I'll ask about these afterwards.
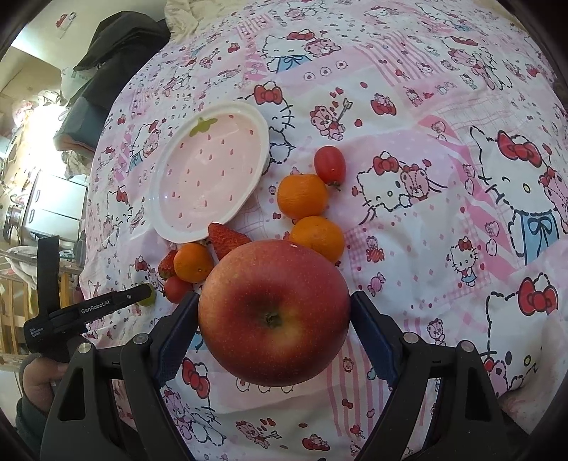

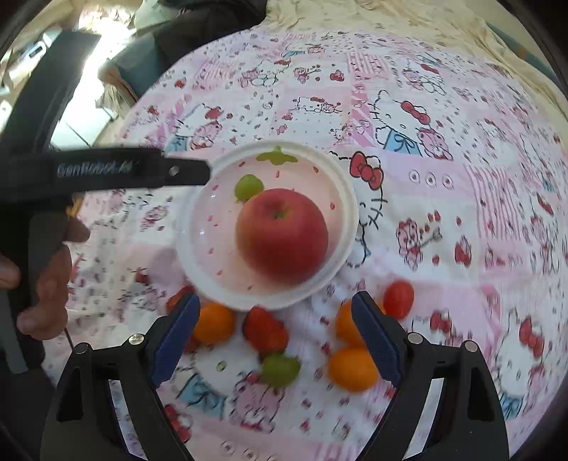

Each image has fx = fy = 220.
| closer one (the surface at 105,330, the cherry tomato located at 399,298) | the cherry tomato located at 399,298 |
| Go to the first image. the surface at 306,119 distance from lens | 0.220 m |
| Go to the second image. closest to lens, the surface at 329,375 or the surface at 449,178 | the surface at 329,375 |
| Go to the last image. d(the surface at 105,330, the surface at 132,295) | 0.077 m |
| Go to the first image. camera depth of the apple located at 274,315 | 0.084 m |
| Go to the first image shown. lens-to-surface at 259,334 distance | 0.082 m |
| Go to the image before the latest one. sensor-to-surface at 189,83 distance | 0.344 m |
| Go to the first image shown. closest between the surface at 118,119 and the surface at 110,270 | the surface at 110,270 |
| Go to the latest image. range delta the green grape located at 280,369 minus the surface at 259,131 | -0.132 m |
